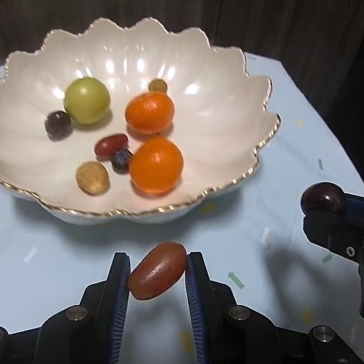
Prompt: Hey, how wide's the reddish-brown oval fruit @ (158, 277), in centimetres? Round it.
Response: Roughly 2 cm.

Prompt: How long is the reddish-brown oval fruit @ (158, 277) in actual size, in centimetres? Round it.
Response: Roughly 3 cm.

